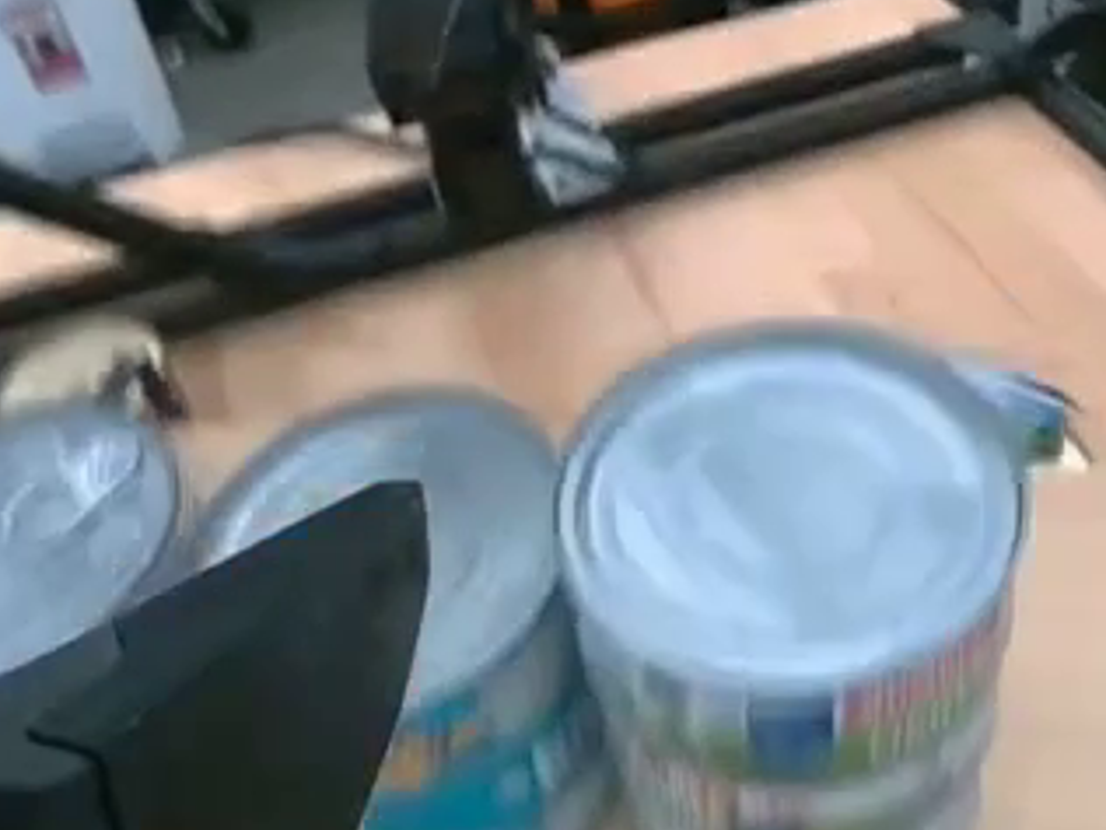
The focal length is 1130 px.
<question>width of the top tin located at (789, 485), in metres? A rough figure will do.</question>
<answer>about 0.08 m</answer>
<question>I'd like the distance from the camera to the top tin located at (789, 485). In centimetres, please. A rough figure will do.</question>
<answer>about 20 cm</answer>
